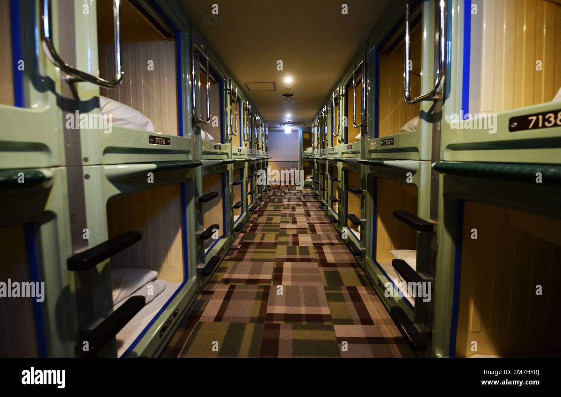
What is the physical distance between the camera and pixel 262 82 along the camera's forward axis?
14.3ft

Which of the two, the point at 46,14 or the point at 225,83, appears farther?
the point at 225,83

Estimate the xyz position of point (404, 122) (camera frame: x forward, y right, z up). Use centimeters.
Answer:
(251, 108, 66)

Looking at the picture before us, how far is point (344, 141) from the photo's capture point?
3.88 meters

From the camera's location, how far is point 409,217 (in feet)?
4.92

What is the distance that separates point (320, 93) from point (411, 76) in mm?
2709

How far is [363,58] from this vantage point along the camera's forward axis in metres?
2.70

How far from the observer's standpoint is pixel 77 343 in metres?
0.99

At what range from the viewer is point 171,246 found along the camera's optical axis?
2166mm

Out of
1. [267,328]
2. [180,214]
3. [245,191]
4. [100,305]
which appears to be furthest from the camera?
[245,191]

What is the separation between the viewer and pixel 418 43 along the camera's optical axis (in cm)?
239

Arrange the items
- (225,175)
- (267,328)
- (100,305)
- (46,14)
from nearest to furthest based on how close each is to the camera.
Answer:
(46,14) → (100,305) → (267,328) → (225,175)

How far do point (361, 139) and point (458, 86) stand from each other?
5.22 feet

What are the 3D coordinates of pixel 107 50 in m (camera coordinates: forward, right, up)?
(2.05, -1.23, 1.05)

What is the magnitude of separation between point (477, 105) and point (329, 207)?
3920mm

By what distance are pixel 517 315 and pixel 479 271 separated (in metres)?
0.30

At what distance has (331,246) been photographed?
3477 mm

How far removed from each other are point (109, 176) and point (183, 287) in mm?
1210

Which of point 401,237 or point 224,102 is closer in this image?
point 401,237

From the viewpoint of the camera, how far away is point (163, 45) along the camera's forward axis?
2.04 metres

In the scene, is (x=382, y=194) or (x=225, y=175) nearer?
(x=382, y=194)

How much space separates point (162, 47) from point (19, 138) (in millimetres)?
1551

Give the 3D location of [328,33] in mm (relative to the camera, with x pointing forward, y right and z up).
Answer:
(2594, 433, 1484)
